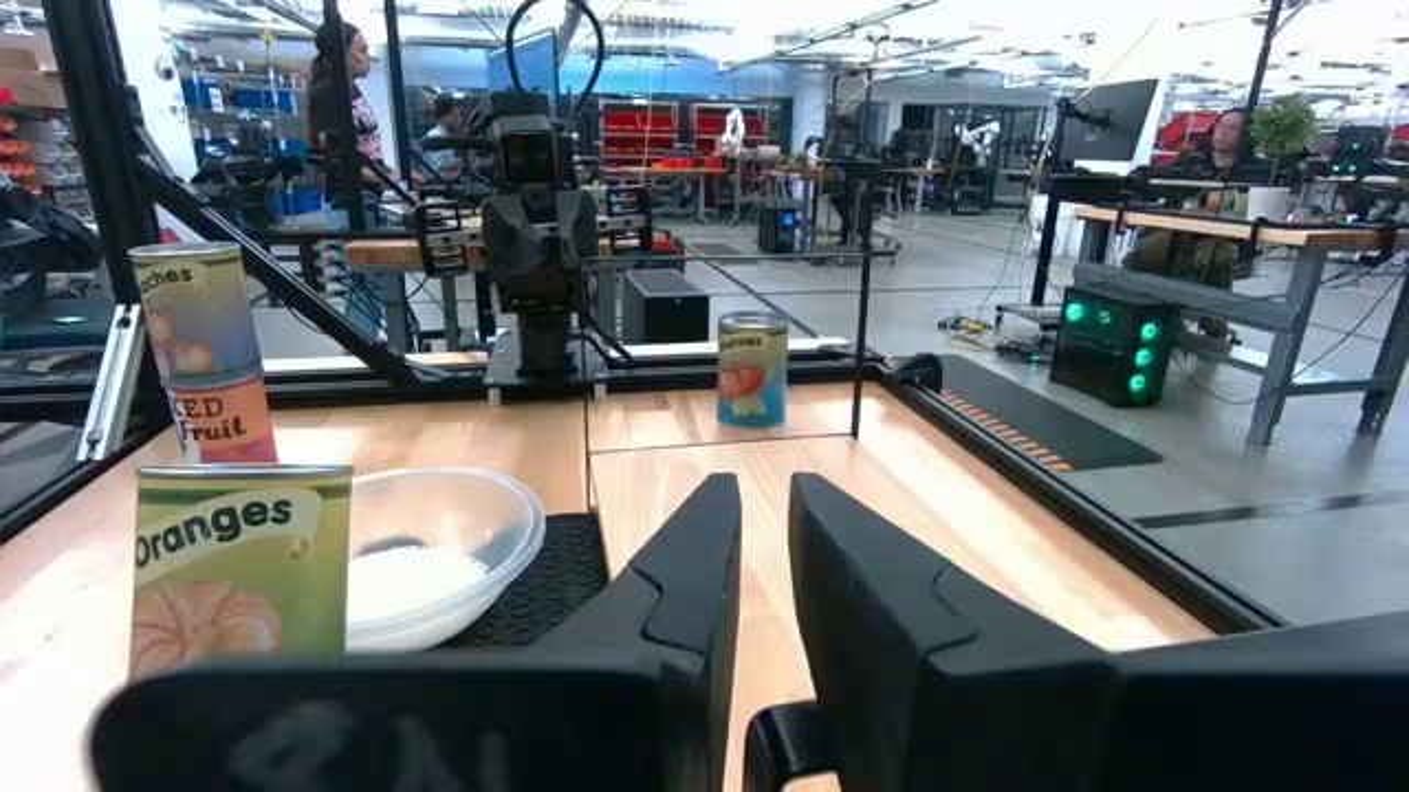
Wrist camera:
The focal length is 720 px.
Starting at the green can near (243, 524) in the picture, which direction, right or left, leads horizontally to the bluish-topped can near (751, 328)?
right
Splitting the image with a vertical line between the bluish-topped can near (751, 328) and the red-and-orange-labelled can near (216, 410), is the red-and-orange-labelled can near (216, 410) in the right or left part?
left
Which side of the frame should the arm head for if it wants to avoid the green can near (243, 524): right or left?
right
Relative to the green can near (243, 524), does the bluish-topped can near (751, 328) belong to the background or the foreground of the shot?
the background
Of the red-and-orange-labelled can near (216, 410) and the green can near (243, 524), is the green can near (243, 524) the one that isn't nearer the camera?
no
